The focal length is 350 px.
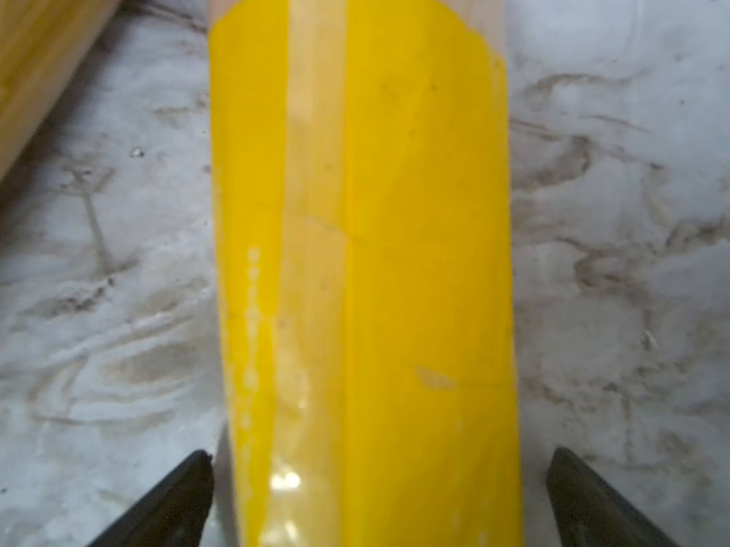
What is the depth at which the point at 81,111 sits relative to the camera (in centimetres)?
11.5

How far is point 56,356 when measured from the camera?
109 millimetres

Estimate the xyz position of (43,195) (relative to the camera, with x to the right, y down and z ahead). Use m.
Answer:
(-0.100, -0.023, 0.114)

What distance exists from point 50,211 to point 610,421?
177 mm

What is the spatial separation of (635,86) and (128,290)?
0.542 feet

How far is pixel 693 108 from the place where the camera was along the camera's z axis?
0.10 m

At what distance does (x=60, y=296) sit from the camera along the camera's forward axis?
11.1 cm

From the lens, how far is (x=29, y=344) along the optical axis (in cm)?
11.0

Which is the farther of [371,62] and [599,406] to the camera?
[599,406]

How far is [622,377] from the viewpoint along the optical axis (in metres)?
0.10

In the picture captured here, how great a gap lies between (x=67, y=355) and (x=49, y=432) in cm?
2.1

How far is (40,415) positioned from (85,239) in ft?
0.17

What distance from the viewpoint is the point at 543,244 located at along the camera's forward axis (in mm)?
101

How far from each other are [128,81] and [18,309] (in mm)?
74

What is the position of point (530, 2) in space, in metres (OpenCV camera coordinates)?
(0.052, -0.080, 0.107)

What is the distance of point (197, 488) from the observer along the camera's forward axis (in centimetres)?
8.9

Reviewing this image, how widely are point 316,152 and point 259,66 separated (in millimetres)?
20

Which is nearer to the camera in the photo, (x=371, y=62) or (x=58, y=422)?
(x=371, y=62)

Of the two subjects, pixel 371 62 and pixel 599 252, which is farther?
pixel 599 252

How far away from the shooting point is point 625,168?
101 mm

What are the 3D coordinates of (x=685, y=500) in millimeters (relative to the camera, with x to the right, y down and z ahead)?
(89, 59, 93)
